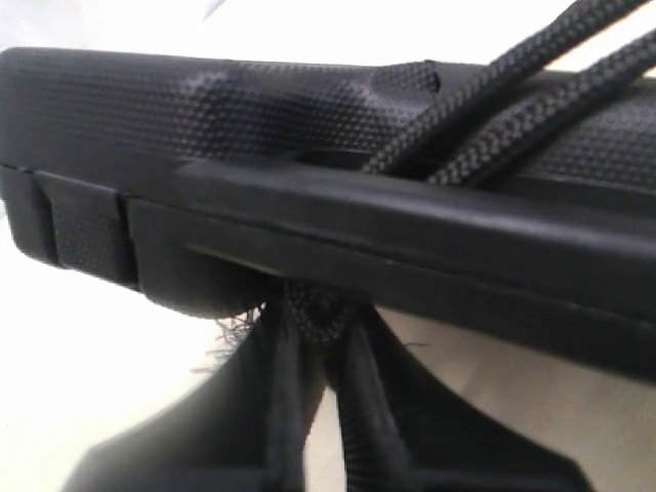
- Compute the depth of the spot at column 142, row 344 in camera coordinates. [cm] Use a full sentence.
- The spot at column 142, row 344 has a depth from the camera of 29.4 cm.
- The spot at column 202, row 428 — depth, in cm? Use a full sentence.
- The spot at column 202, row 428 is at a depth of 6.3 cm.
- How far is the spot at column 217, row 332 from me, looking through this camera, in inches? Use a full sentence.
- From where the picture was taken, the spot at column 217, row 332 is about 11.0 in away.
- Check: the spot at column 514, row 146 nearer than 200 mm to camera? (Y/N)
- Y
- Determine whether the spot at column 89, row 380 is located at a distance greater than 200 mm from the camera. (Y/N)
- Y
